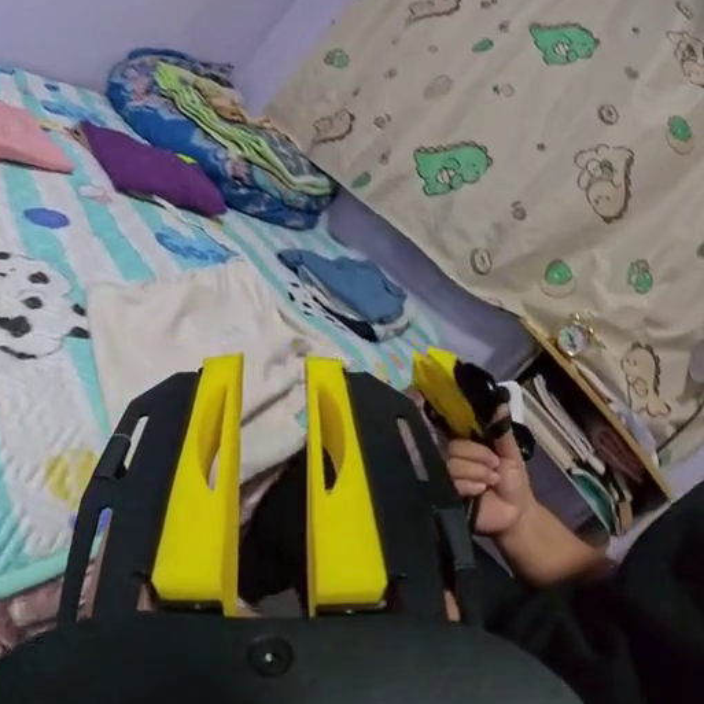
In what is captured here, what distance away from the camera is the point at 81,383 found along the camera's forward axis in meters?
0.394

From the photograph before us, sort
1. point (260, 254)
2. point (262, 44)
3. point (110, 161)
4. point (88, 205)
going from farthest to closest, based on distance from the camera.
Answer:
point (262, 44), point (260, 254), point (110, 161), point (88, 205)

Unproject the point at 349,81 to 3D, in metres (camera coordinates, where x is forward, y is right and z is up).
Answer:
(1.728, 0.039, 1.398)

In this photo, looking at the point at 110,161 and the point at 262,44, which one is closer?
the point at 110,161

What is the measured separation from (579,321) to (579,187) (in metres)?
0.546

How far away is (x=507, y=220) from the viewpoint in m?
1.512

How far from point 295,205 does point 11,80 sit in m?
1.455

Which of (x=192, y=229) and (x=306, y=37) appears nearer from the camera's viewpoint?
(x=192, y=229)

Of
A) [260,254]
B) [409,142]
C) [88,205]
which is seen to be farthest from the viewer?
[409,142]

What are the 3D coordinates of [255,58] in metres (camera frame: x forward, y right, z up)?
(2.028, -0.542, 1.921)

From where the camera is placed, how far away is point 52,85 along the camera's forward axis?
3.926ft

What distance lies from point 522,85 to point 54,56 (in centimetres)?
224.2

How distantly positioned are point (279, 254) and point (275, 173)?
0.424 metres

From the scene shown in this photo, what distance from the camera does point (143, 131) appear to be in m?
1.407

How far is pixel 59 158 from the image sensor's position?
2.378 ft

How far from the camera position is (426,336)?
1732mm

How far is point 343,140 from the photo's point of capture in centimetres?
176.1

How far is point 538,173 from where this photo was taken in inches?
56.50

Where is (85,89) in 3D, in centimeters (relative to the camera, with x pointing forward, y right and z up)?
(142.8, -134.0, 142.5)

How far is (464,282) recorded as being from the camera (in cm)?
160.9

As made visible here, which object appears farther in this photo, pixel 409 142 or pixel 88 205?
pixel 409 142

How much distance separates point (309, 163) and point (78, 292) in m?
1.579

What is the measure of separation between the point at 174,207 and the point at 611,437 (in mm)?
1539
